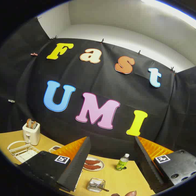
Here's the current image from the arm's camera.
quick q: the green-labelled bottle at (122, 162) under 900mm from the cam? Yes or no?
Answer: Yes
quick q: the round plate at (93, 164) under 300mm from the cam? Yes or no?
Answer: No
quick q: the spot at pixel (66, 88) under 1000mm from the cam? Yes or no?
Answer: Yes
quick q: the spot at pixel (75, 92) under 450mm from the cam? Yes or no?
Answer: No
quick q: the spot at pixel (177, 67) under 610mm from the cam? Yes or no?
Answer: No
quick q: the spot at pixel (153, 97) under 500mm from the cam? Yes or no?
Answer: No
